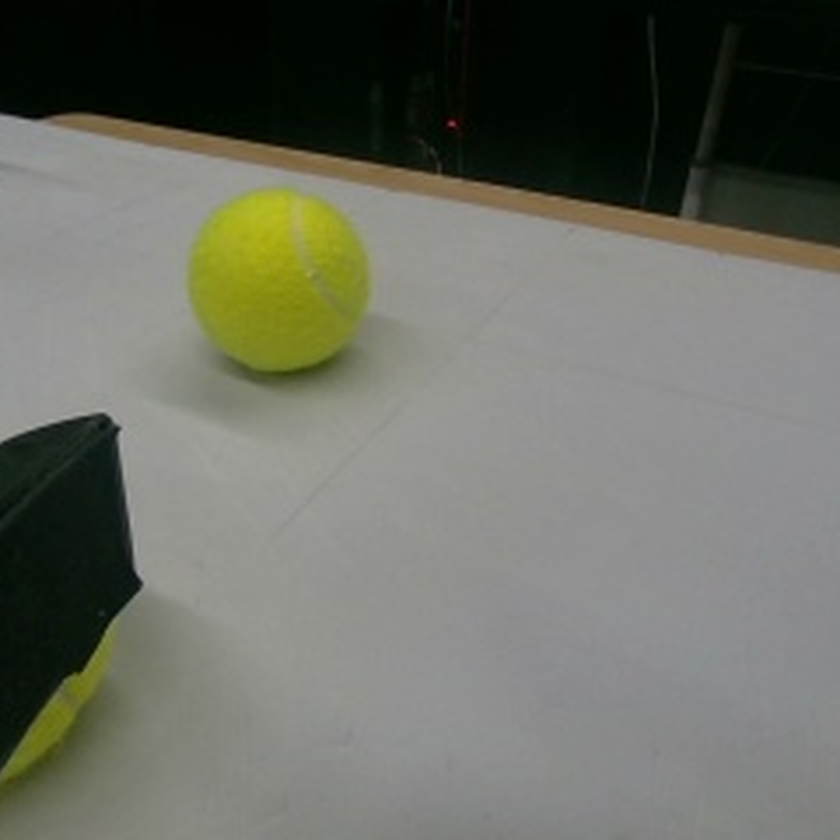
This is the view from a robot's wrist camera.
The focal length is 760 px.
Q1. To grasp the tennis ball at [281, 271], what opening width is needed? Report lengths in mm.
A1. around 62 mm

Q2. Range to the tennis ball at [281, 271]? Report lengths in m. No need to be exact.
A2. around 0.25 m

